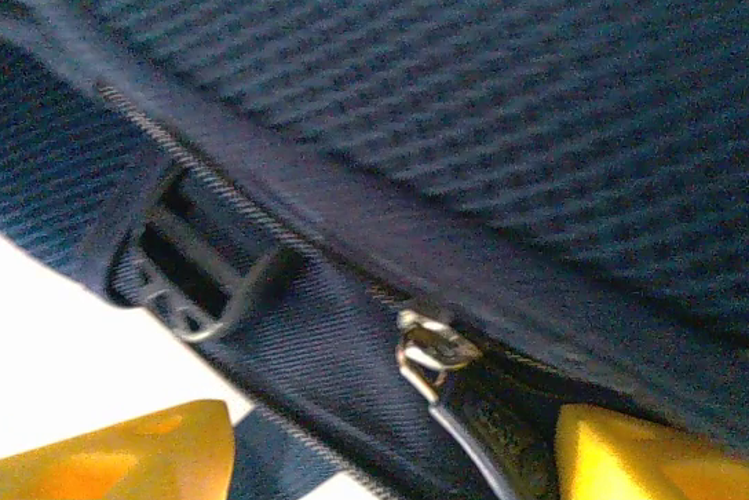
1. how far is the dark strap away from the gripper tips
approximately 5.1 cm
